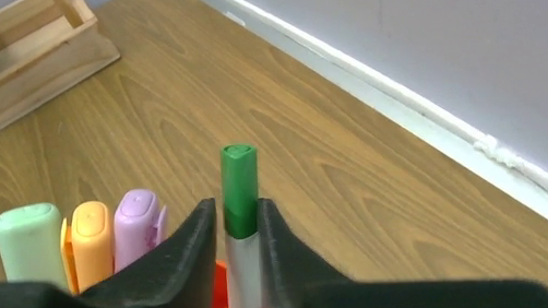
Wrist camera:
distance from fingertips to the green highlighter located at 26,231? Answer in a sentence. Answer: From the fingertips, the distance to the green highlighter located at 26,231 comes to 84 mm.
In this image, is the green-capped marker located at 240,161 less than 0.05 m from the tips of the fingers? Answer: yes
